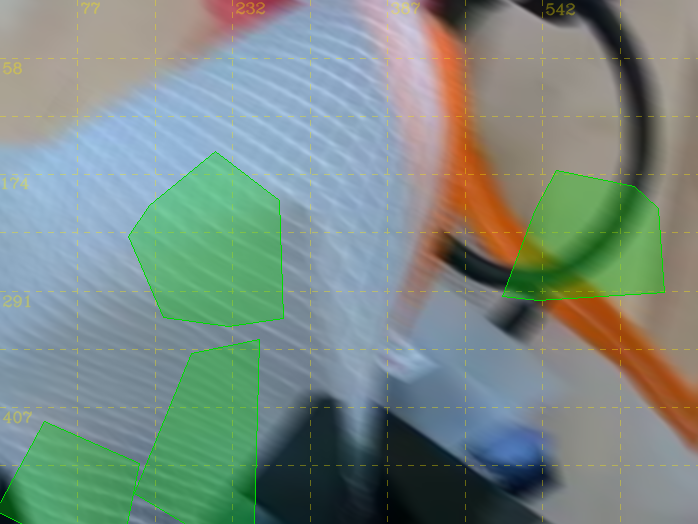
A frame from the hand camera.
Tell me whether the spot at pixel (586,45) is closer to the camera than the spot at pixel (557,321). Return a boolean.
false

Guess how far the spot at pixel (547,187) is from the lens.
about 12.6 in

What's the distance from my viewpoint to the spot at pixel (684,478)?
about 10.0 in

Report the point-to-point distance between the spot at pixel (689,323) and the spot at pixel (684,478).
about 2.4 in

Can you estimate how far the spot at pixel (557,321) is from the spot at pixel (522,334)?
about 0.7 in

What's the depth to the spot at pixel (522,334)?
about 10.8 in

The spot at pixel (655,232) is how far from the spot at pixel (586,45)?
about 4.3 in

